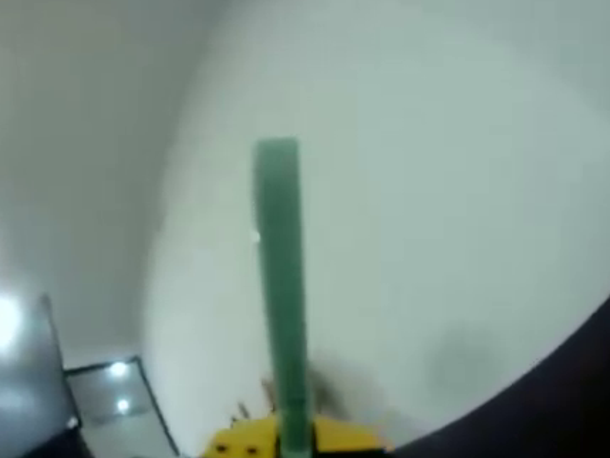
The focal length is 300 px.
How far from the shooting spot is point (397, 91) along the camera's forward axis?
0.57 metres

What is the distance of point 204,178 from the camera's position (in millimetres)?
1200

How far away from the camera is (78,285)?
1.60 metres

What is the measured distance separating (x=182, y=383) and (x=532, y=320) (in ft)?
5.83

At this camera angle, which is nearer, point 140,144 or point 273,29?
point 273,29

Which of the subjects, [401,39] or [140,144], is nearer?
[401,39]

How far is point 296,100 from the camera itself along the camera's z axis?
0.80 m

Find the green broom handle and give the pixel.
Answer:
(280, 300)

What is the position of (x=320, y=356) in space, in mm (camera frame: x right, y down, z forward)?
(43, 332, 732)

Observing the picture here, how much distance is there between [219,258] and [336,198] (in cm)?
58.9

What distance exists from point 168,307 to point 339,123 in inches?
56.68

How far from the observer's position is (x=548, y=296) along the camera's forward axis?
1.201 feet

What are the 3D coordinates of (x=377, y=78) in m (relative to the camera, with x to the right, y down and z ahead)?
(0.163, -0.347, 0.608)

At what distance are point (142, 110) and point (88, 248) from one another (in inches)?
36.34

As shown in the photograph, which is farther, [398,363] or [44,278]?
[44,278]

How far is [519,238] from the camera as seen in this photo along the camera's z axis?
1.345 feet

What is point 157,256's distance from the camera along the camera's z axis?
168.3 centimetres

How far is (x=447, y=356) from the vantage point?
0.49 metres
